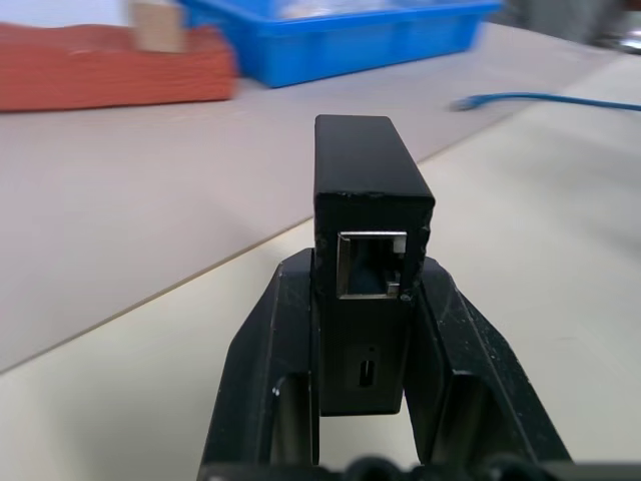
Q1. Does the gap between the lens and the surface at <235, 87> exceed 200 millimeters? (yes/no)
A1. Yes

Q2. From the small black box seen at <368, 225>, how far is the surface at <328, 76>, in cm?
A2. 35.6 centimeters

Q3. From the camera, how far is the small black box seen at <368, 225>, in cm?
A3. 6.6 centimeters

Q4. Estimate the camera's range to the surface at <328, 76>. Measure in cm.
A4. 38.4 centimeters

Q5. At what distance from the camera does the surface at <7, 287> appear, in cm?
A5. 17.2 centimeters

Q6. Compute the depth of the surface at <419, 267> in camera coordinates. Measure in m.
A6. 0.069 meters

